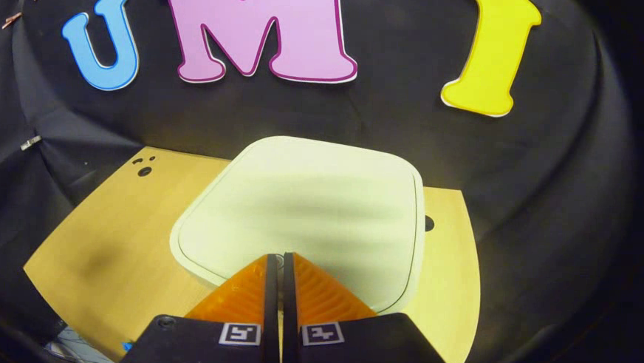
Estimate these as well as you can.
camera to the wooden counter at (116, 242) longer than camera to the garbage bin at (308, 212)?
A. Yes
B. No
A
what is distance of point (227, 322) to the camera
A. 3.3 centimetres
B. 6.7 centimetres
B
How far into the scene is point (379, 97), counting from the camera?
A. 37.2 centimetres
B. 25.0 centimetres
A
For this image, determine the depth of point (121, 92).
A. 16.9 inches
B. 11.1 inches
A
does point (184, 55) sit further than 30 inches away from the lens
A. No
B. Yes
A
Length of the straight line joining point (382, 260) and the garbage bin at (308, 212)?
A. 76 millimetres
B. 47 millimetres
A
